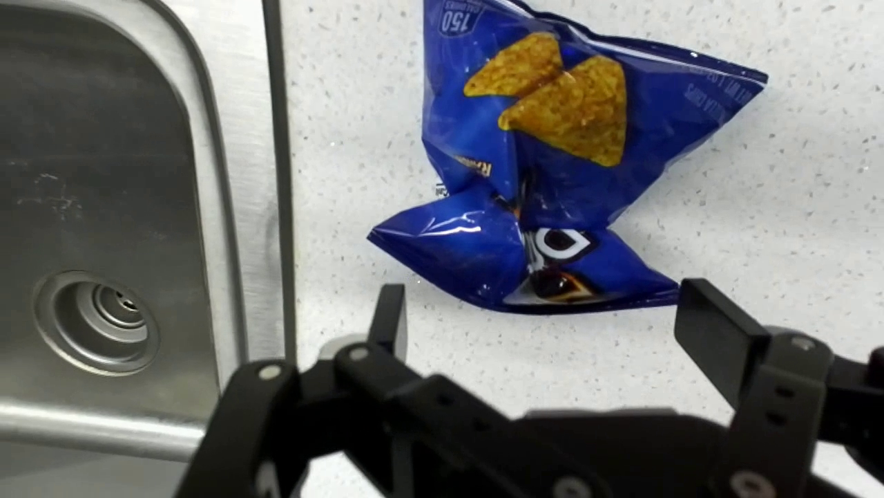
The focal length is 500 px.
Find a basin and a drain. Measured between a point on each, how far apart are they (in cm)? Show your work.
Basin: pixel (124, 322), depth ≈ 48.7 cm
Drain: pixel (97, 324), depth ≈ 48.8 cm
Difference across the image ≈ 2.8 cm
Depth difference = 48.8 − 48.7 = 0.1 cm
Total distance = √(difference across the image² + depth difference²) = √(2.8² + 0.1²) = 2.8 cm
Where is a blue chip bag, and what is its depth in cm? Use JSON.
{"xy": [566, 109], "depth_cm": 17.3}
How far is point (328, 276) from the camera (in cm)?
27.7
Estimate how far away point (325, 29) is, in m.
0.220
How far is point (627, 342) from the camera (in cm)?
28.9
